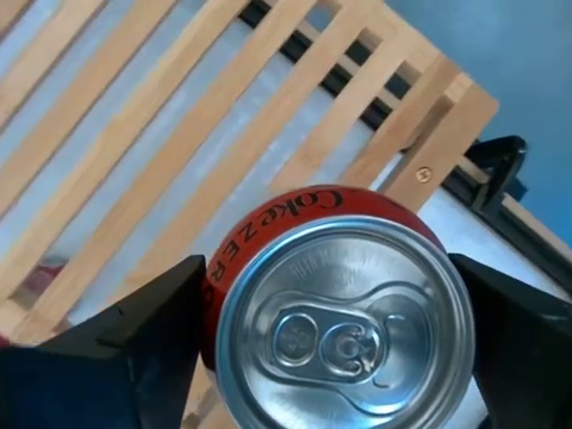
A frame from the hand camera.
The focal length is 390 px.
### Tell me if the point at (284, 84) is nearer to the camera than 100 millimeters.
no

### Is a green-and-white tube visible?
no

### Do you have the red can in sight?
yes

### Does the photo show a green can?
no

